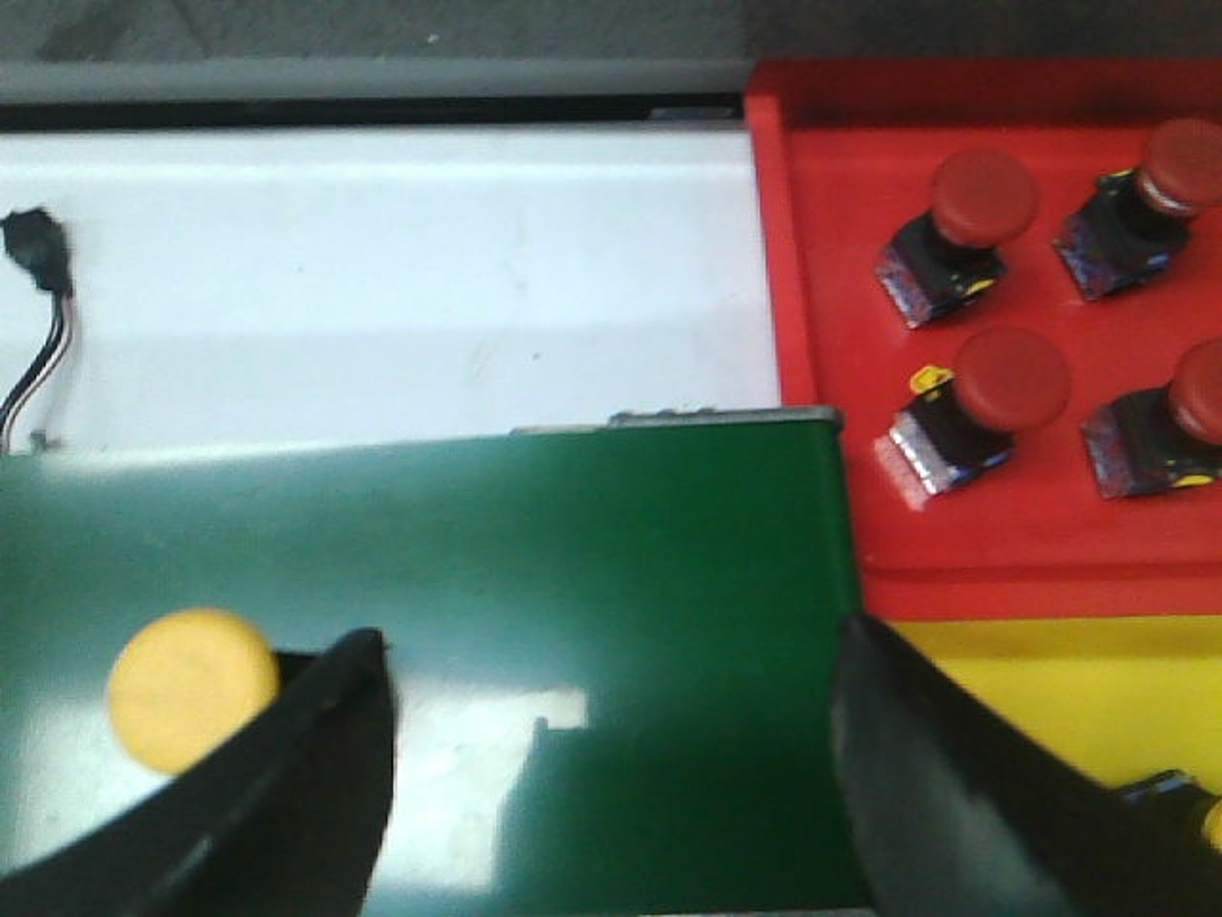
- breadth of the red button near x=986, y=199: 4 cm
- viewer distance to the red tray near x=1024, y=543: 37 cm
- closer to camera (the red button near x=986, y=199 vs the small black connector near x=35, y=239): the red button
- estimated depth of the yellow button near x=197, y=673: 23 cm
